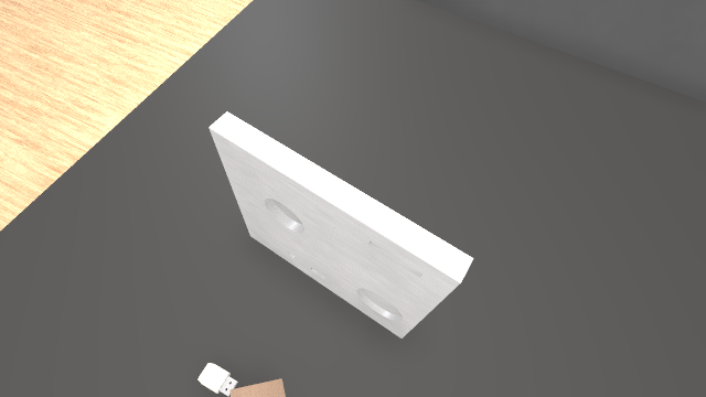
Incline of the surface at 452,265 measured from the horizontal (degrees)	0
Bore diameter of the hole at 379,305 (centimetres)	5.4
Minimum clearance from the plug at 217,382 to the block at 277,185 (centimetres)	13.0
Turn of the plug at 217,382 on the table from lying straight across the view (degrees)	27
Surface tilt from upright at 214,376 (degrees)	90
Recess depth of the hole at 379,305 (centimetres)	0.6
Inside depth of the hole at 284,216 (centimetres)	1.0
